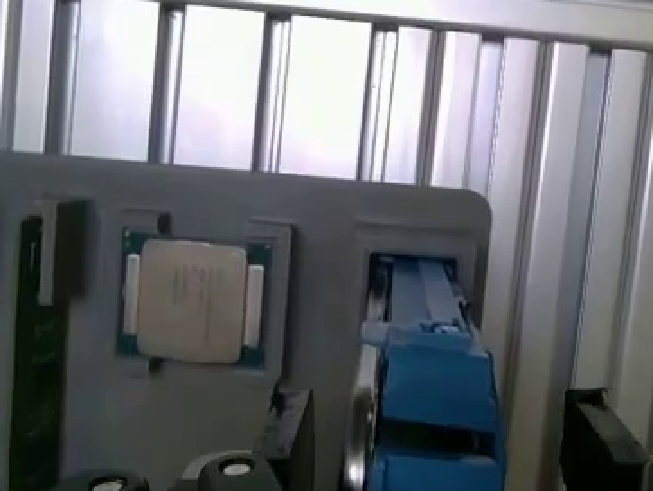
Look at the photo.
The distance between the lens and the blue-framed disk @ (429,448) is 12.0cm.
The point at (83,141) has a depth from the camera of 26.9cm.
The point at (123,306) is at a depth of 25.9cm.
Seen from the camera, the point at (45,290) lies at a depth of 24.5cm.
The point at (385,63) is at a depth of 26.0cm.
